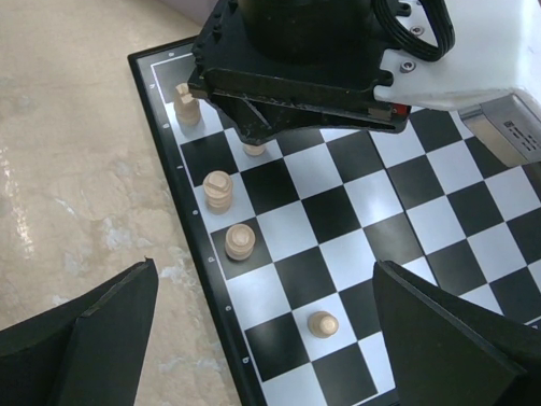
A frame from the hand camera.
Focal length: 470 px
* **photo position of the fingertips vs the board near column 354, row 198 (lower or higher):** lower
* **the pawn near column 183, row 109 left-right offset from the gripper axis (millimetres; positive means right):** -53
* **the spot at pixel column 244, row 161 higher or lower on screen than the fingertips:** higher
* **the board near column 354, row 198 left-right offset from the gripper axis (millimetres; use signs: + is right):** +59
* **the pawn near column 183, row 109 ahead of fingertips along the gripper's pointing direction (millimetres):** 158
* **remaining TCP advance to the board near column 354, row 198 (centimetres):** 12.9
